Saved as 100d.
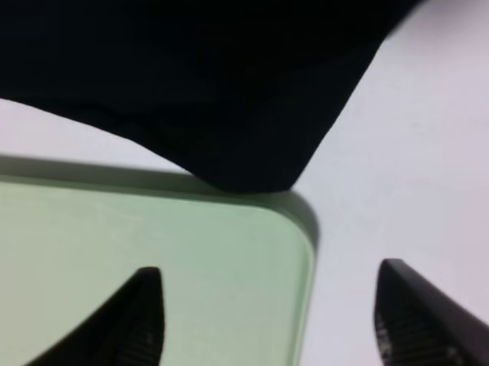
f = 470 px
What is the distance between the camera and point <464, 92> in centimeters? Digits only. 20.9
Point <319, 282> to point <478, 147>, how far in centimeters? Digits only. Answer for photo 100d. 11.1
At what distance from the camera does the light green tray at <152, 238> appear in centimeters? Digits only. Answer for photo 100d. 27.4
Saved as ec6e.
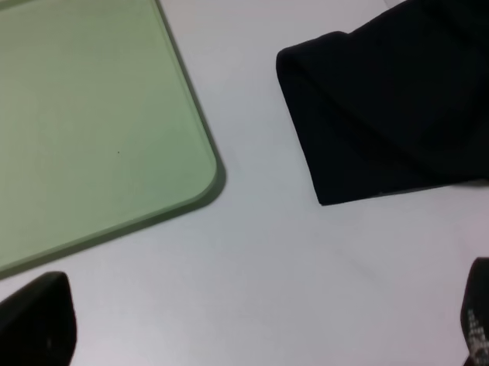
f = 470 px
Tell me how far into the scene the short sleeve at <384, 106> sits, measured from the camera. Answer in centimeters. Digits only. 42.7
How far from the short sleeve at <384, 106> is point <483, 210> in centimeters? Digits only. 12.2
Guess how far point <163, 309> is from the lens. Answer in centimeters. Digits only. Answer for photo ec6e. 37.3
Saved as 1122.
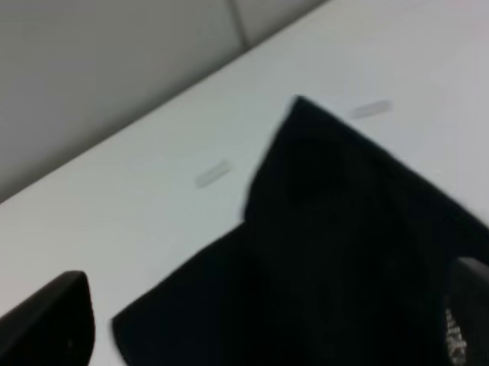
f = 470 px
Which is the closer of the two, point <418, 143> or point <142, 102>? point <418, 143>
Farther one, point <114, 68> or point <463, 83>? point <114, 68>
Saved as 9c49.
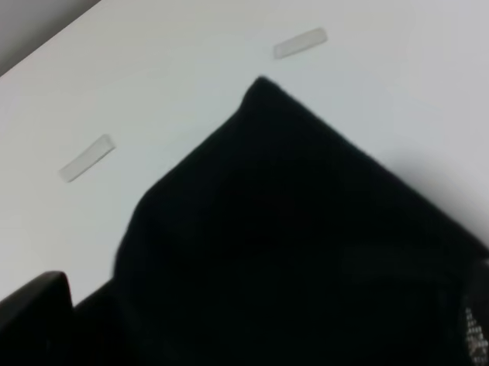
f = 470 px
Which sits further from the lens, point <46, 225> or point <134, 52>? point <134, 52>
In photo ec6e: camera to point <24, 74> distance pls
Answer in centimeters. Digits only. 53.7
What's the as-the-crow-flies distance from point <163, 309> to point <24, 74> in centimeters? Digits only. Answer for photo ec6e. 33.3
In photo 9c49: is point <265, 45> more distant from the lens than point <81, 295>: yes
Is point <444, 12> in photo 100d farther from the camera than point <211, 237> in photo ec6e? no
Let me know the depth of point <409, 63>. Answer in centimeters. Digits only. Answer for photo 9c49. 24.0
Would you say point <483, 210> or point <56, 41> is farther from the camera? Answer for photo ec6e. point <56, 41>
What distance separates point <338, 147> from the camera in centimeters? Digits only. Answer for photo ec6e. 42.0
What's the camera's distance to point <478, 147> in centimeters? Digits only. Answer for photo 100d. 22.0
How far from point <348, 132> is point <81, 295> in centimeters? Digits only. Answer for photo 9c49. 14.4
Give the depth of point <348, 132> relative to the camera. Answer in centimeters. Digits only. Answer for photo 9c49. 22.6
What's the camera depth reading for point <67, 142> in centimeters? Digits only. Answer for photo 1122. 43.7
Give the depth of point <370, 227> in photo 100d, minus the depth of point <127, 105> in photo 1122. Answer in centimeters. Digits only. -20.7
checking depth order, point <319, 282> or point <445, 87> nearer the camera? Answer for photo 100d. point <445, 87>
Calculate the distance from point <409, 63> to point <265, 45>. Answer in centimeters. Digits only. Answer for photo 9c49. 8.2
